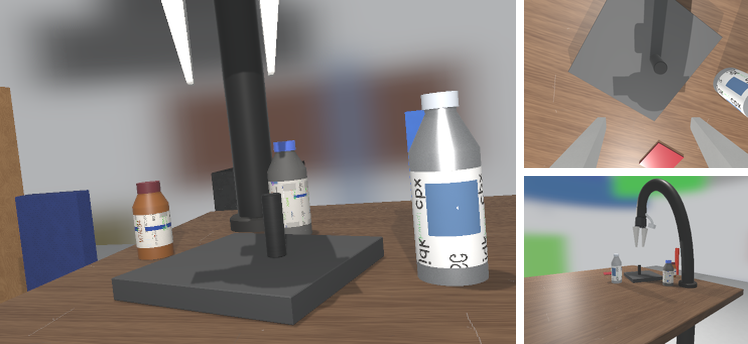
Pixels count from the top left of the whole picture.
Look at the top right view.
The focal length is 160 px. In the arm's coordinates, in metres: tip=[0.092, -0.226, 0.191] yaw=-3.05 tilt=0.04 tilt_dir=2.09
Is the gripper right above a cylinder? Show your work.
Cylinder: at (658, 64)
Going straight down, the gripper lands at: (639, 67)
Offset right in the picture ≈ 0.023 m
Offset up in the picture ≈ 0.021 m
Picture right, in the arm's axes = (cos(yaw), sin(yaw)) = (cos(-3.05), sin(-3.05)) = (-0.996, -0.091)
Picture up, in the arm's axes = (-sin(yaw), cos(yaw)) = (0.091, -0.996)
Move = offset right × picture right + offset up × picture up = 0.023 × (-0.996, -0.091) + 0.021 × (0.091, -0.996) = (-0.021, -0.023) m
New position = tip + move = (0.092, -0.226) + (-0.021, -0.023) = (0.071, -0.249) m
Length of the move = √((-0.021)² + (-0.023)²) = 0.031 m
Lined up (within 0.02 m)? 0.031 ≥ 0.02, so no
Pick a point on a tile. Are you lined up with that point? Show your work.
Tile: at (661, 157)
Going straight down, the gripper lands at: (639, 67)
Offset right in the picture ≈ 0.054 m
Offset up in the picture ≈ -0.224 m
Picture right, in the arm's axes = (cos(yaw), sin(yaw)) = (cos(-3.05), sin(-3.05)) = (-0.996, -0.091)
Picture up, in the arm's axes = (-sin(yaw), cos(yaw)) = (0.091, -0.996)
Move = offset right × picture right + offset up × picture up = 0.054 × (-0.996, -0.091) + (-0.224) × (0.091, -0.996) = (-0.074, 0.218) m
New position = tip + move = (0.092, -0.226) + (-0.074, 0.218) = (0.018, -0.008) m
Length of the move = √((-0.074)² + 0.218²) = 0.230 m
Lined up (within 0.02 m)? 0.230 ≥ 0.02, so no
